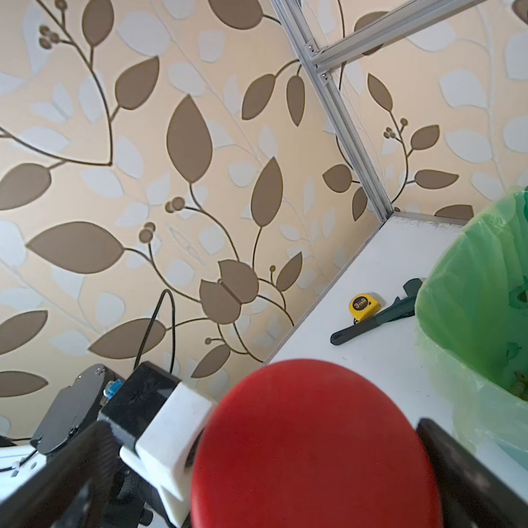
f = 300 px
The arm's lateral step to align the jaws with the lid is 14 mm right.
